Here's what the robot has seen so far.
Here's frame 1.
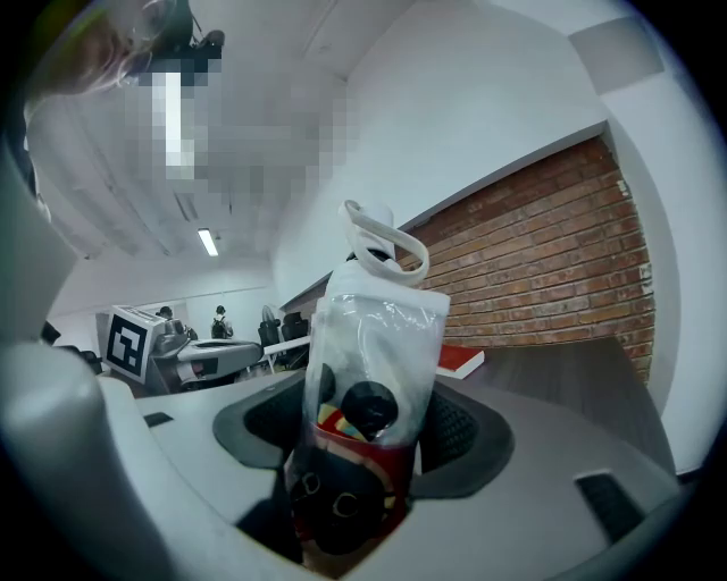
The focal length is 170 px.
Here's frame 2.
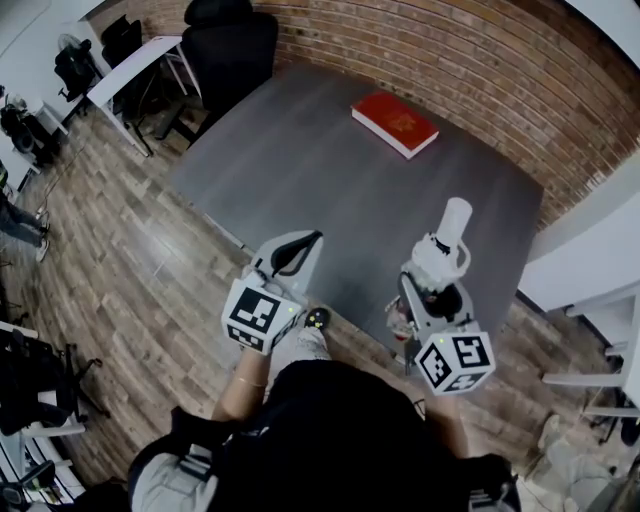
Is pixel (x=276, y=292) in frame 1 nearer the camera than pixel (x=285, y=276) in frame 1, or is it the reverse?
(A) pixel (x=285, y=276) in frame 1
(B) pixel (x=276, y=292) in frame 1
A
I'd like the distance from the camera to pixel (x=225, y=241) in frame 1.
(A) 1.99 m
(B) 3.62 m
B
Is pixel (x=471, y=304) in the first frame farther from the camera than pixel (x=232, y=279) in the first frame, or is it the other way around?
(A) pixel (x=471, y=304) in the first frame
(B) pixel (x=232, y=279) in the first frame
B
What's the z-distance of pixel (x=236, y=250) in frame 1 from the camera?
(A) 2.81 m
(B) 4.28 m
B
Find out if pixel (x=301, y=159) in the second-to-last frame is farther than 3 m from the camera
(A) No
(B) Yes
A
